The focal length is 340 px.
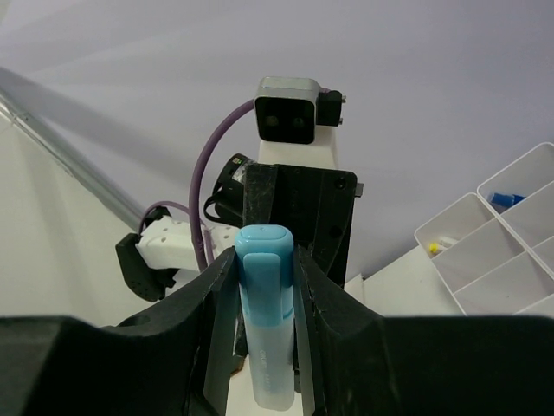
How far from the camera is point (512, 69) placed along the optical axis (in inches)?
21.74

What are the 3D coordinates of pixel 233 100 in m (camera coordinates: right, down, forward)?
(-0.088, -0.213, 0.665)

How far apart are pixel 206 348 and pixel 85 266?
1.043 m

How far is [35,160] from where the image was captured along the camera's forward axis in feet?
2.723

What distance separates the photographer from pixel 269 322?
0.488ft

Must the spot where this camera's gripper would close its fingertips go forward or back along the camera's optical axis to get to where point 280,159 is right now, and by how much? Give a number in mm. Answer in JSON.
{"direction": "forward", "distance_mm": 103}

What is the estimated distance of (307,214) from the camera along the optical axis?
236 mm

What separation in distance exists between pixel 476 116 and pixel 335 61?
0.869 ft

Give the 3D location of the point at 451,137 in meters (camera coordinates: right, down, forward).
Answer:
(0.313, -0.132, 0.615)

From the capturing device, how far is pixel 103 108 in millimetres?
727

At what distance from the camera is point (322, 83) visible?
0.618 meters

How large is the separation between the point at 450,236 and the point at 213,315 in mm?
468

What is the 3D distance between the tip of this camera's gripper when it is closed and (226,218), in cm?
20.9

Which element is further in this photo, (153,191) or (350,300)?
(153,191)

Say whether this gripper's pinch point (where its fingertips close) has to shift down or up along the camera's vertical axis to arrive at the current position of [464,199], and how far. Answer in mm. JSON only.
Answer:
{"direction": "up", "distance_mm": 34}

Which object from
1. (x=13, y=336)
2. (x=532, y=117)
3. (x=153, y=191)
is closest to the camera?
(x=13, y=336)

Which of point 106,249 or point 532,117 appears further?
point 106,249

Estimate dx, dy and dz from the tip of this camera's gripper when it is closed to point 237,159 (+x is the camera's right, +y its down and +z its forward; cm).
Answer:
(-3.5, -6.9, 18.9)

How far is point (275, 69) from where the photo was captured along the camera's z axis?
622mm

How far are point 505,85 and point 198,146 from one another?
1.884 feet

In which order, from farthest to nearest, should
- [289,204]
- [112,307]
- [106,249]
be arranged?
[112,307] > [106,249] > [289,204]

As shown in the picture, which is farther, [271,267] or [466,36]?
[466,36]

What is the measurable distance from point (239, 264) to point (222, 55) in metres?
0.590

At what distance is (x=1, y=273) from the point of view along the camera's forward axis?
1.043 m

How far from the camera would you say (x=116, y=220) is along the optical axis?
0.867 metres

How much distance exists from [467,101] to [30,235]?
43.80 inches

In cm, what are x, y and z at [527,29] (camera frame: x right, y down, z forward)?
(38.6, -28.1, 52.5)
